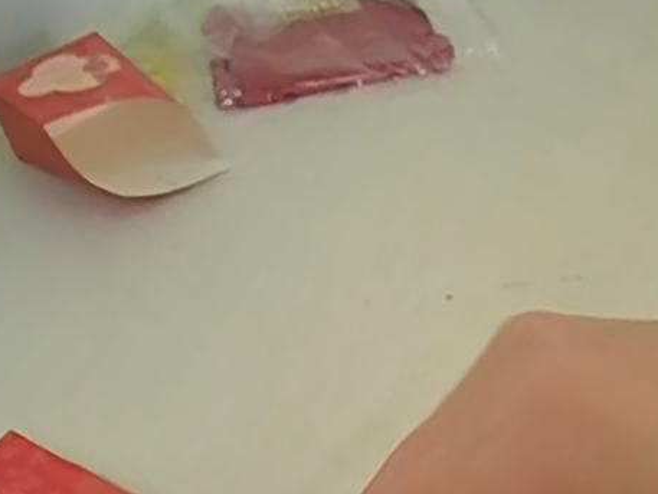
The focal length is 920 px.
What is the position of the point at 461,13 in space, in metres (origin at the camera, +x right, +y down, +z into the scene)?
(0.115, -0.203, 0.804)

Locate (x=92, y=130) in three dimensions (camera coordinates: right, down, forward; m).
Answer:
(-0.156, -0.077, 0.606)

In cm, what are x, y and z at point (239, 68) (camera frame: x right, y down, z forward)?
(-7.2, -14.5, 74.7)

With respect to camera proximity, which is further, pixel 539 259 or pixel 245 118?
pixel 245 118

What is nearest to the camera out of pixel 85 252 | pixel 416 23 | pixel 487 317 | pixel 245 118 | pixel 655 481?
pixel 655 481

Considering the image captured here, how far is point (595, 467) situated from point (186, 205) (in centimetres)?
53.9

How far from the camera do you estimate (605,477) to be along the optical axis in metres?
0.143

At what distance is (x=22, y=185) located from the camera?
700 mm

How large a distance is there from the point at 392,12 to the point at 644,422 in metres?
0.703

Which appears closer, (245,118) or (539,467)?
(539,467)

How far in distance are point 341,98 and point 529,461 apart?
604 mm

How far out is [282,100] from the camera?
740 mm

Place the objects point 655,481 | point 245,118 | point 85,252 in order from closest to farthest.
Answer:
point 655,481
point 85,252
point 245,118

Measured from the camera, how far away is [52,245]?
643 millimetres

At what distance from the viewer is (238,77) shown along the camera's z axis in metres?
0.747

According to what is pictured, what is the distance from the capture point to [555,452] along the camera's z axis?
0.144 metres

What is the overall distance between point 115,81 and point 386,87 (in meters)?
0.214

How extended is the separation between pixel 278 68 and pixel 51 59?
6.94 inches

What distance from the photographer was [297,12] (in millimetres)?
823

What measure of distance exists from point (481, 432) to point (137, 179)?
0.520 meters

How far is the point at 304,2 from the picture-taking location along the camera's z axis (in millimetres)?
834

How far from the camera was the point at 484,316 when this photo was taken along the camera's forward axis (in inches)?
21.17

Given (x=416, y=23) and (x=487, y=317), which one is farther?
(x=416, y=23)
